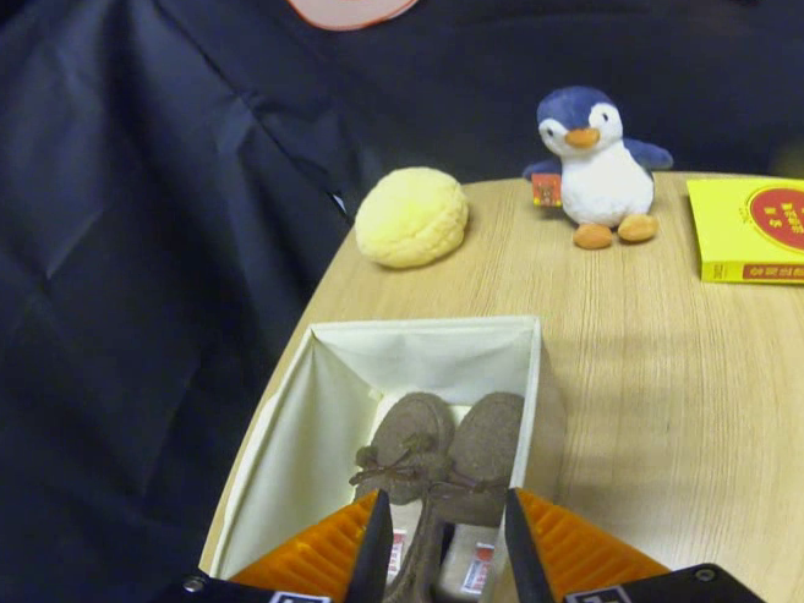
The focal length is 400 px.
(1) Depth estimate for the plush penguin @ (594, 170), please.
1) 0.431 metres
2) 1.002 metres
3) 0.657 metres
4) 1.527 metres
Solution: 1)
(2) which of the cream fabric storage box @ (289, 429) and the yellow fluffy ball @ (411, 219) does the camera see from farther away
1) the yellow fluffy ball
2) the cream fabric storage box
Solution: 1)
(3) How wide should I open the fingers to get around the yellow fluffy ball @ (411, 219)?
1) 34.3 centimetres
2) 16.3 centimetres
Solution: 2)
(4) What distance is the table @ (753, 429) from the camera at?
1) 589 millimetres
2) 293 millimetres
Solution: 2)
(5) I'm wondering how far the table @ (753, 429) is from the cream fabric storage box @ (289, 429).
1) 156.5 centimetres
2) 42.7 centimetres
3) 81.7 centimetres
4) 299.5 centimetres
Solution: 2)
